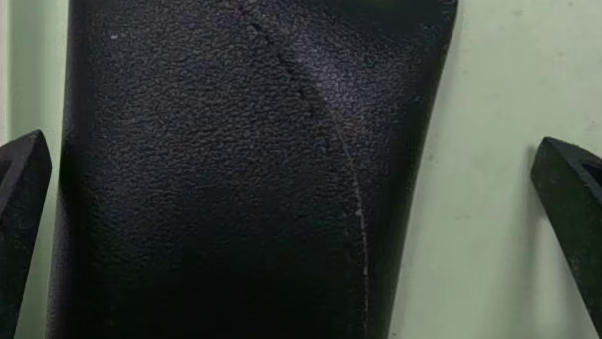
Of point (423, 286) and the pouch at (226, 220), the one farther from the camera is point (423, 286).
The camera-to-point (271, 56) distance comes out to 109 millimeters.
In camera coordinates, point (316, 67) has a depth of 116 millimeters.
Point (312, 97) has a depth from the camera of 109 millimeters.
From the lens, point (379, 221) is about 117 millimeters away.
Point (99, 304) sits 114 millimeters from the camera.
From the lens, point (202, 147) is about 109 millimeters away.
